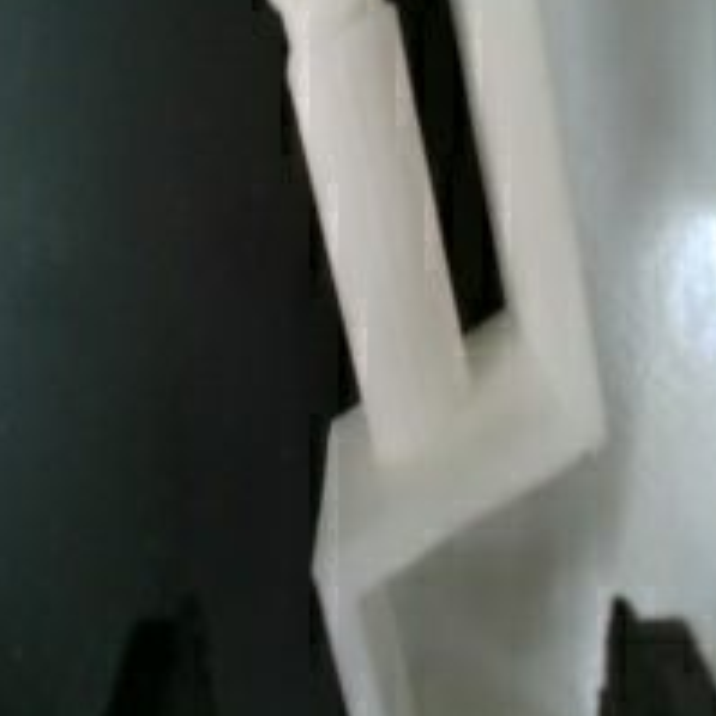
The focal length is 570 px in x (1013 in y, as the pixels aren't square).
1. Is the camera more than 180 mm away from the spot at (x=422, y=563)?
no
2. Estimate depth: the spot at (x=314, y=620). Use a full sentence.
The estimated depth of the spot at (x=314, y=620) from the camera is 100 mm.
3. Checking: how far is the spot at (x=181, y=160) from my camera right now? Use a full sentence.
The depth at the spot at (x=181, y=160) is 89 mm.
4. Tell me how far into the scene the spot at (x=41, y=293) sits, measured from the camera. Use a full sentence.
The spot at (x=41, y=293) lies at roughly 93 mm from the camera.
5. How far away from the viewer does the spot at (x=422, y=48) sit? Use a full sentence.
The spot at (x=422, y=48) appears at a camera distance of 85 mm.
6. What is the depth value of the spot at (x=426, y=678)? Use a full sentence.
Seen from the camera, the spot at (x=426, y=678) lies at a depth of 100 mm.
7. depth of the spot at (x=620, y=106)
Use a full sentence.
Relative to the camera, the spot at (x=620, y=106) sits at a depth of 85 mm.
